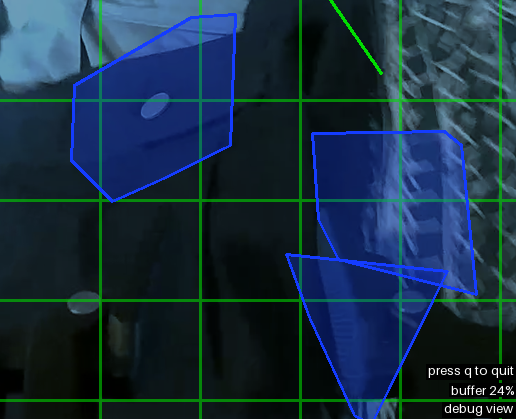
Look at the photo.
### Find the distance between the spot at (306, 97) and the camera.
0.157 meters

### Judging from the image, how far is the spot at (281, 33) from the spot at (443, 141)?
0.077 meters

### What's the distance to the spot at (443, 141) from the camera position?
0.145 meters

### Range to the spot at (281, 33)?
0.166 meters

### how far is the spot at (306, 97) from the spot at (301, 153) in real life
0.022 meters

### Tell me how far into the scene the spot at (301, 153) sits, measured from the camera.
0.151 meters

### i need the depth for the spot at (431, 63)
0.150 meters

